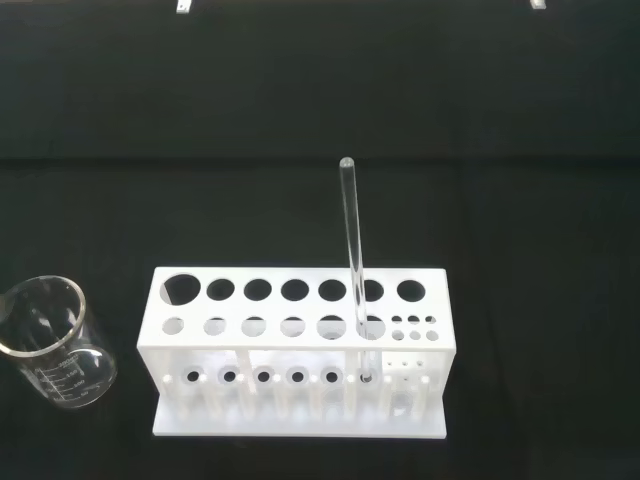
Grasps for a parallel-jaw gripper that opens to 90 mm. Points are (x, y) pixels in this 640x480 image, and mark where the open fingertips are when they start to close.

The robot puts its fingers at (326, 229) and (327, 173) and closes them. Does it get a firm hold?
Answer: Yes

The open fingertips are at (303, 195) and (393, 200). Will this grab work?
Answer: Yes

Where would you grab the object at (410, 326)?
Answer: [[325, 215], [326, 185]]

